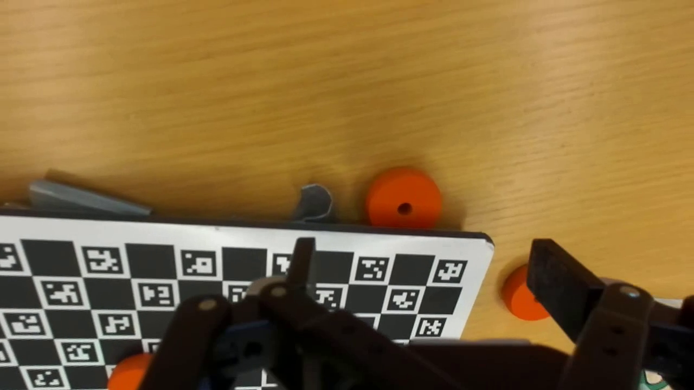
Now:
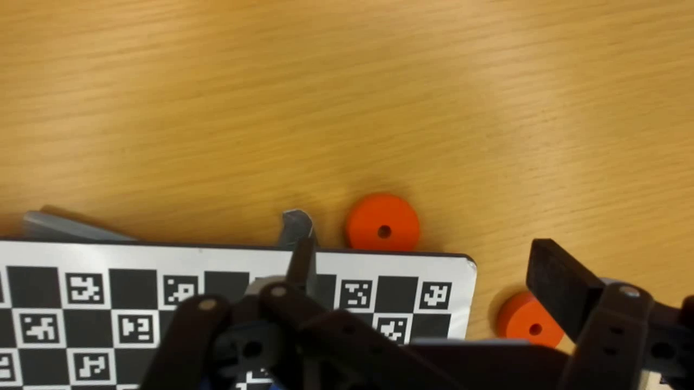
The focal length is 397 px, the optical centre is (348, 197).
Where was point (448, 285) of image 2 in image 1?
[463, 262]
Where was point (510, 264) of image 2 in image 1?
[525, 237]
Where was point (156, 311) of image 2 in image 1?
[175, 280]
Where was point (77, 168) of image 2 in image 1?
[80, 134]
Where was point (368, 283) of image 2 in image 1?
[385, 259]
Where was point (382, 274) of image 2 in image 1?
[399, 252]
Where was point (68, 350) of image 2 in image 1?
[93, 311]
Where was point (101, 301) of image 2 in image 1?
[120, 271]
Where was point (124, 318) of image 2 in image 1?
[145, 286]
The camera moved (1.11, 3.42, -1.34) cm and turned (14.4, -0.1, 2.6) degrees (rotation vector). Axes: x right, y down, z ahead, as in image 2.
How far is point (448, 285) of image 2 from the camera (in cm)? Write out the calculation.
In image 1: (463, 262)
Lens distortion: small
With the camera's turn undone = (463, 262) rotated by (-14.4, 0.1, -2.6) degrees = (478, 365)
Shift in y = 365 - 285 = 80 px
Pixels from centre = 365 - 197 = 168 px
Depth = (focal length * move down - pixels from centre * move ahead) / shift = (397 * 3.42 - 168 * (-1.34)) / 80 = (1357.74 - (-225.12)) / 80 = 1582.86 / 80 = 19.8 cm
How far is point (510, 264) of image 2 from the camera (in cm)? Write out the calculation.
In image 1: (525, 237)
Lens distortion: small
With the camera's turn undone = (525, 237) rotated by (-14.4, 0.1, -2.6) degrees = (540, 334)
Shift in y = 334 - 264 = 70 px
Pixels from centre = 334 - 197 = 137 px
Depth = (focal length * move down - pixels from centre * move ahead) / shift = (397 * 3.42 - 137 * (-1.34)) / 70 = (1357.74 - (-183.58)) / 70 = 1541.32 / 70 = 22.0 cm
